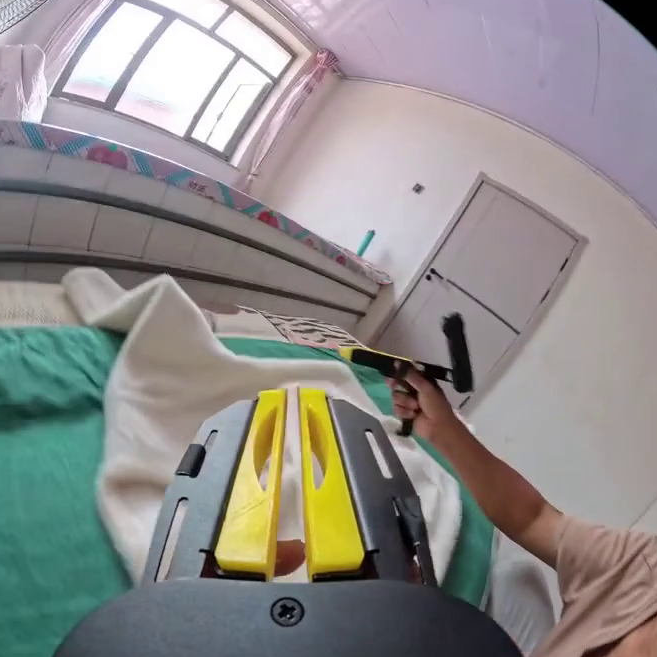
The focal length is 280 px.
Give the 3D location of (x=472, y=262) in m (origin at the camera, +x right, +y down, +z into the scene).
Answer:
(1.343, -0.665, 2.494)

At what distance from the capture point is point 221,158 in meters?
2.96

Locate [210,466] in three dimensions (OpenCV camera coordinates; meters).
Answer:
(-0.036, 0.041, 0.074)

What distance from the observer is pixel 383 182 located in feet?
9.57

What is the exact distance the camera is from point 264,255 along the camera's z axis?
5.217 ft

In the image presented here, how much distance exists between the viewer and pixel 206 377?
0.44 m

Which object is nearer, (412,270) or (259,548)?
(259,548)

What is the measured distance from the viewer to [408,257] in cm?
279.0

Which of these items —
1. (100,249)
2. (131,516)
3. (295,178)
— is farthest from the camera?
(295,178)

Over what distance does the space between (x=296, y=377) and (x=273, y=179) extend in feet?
11.76

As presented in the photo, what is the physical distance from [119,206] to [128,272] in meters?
0.29

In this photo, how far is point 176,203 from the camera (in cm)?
105.2

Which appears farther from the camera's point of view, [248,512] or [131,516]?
[131,516]

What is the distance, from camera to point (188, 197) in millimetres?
1078

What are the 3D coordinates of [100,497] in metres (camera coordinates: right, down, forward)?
(-0.243, 0.166, 0.195)

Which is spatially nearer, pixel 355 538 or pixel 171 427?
pixel 355 538

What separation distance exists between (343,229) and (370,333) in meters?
1.19

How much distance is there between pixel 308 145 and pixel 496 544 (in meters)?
4.11

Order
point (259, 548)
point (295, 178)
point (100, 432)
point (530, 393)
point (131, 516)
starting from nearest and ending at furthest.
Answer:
point (259, 548) < point (131, 516) < point (100, 432) < point (530, 393) < point (295, 178)

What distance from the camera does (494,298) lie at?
2382 mm

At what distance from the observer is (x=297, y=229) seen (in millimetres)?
1647

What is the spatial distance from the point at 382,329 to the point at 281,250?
1.55 meters

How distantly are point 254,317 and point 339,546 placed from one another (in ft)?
3.10
